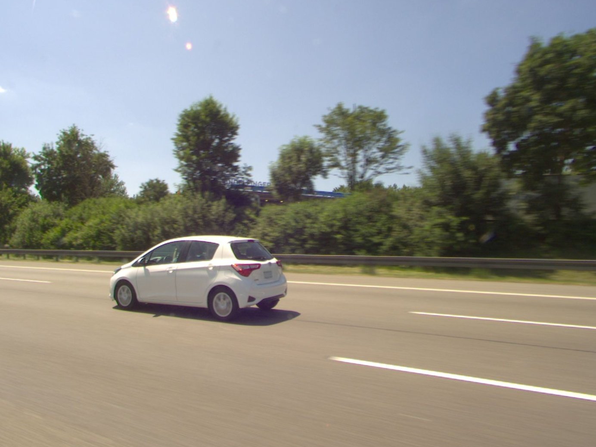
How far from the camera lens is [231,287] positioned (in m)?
7.30

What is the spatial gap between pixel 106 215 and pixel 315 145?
1719 centimetres

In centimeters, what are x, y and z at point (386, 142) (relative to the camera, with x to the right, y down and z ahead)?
(542, -479, 2706)

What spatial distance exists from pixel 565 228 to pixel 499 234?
2.68 metres

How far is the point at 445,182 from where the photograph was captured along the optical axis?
2142cm

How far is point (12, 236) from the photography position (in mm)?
36057

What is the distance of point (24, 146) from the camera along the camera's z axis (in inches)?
2197

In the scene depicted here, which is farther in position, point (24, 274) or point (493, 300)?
point (24, 274)

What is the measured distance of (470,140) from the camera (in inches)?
848

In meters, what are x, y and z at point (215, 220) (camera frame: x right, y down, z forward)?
(-5.62, -0.22, 28.40)

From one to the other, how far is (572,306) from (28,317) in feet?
36.2

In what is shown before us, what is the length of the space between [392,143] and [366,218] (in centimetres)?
527

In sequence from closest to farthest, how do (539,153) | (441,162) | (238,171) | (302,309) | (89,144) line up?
(302,309) → (539,153) → (441,162) → (238,171) → (89,144)

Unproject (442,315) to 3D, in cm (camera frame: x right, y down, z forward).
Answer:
(274, 168, 834)

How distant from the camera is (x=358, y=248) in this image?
23.0 meters

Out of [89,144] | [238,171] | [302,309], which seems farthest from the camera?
[89,144]

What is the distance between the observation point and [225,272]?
7.39m

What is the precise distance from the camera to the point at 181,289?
25.6ft

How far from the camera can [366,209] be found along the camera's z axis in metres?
23.3

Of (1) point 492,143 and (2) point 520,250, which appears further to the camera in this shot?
(1) point 492,143

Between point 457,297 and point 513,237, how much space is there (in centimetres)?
1245

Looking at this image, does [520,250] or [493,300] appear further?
[520,250]

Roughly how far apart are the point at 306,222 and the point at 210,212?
711cm
